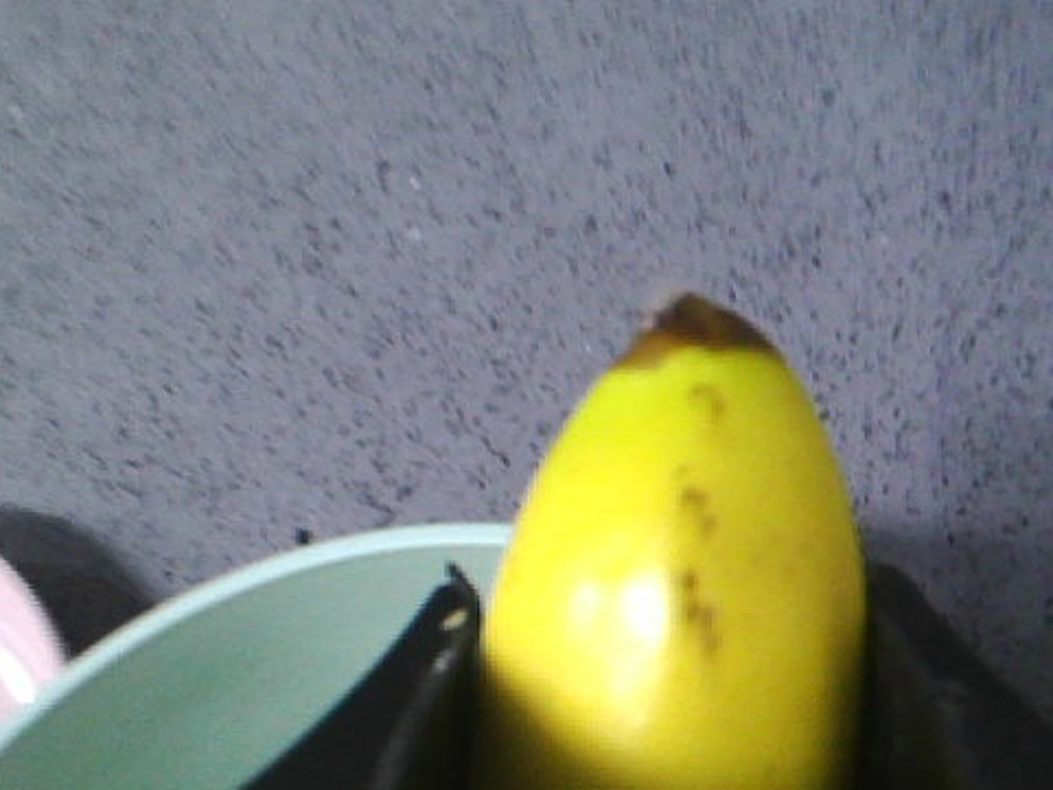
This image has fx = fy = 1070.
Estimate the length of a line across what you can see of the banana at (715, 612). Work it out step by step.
Actual size ~ 3.4 cm
Edges: (493, 596), (864, 624)
Size in the image = sqrt((864 - 493)**2 + (624 - 596)**2) = 372 px
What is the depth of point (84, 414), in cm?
30.5
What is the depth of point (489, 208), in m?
0.31
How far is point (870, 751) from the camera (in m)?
0.09
